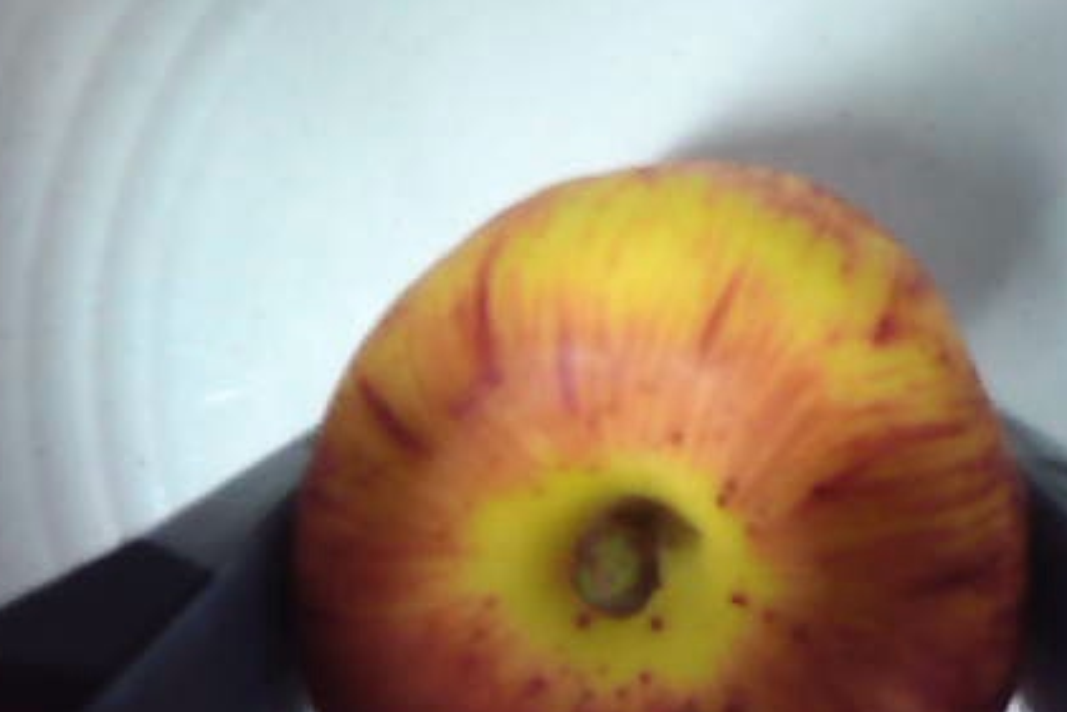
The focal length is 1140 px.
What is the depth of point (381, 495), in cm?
9.2
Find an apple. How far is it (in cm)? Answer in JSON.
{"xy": [665, 464], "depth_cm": 8.7}
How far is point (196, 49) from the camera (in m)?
0.15
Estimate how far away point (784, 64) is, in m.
0.15
